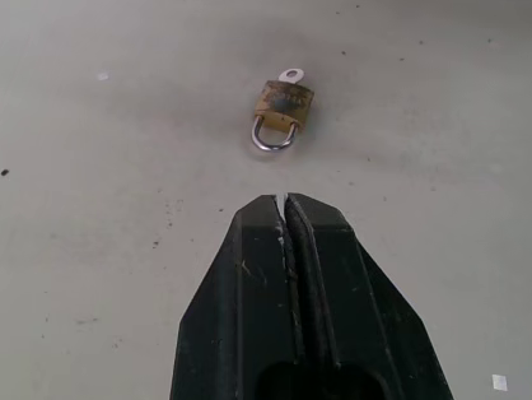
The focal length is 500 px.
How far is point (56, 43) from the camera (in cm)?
25.8
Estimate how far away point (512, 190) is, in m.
0.204
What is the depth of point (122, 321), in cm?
16.4
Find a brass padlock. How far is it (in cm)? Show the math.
Location: (283, 106)
Edges: (258, 102), (305, 117)
Size in pixels = sqrt((305 - 258)^2 + (117 - 102)^2) = 49 px
Actual size: about 2.2 cm
Depth = focal length * actual size / size in pixels = 500 * 2.2 / 49 = 22.4 cm
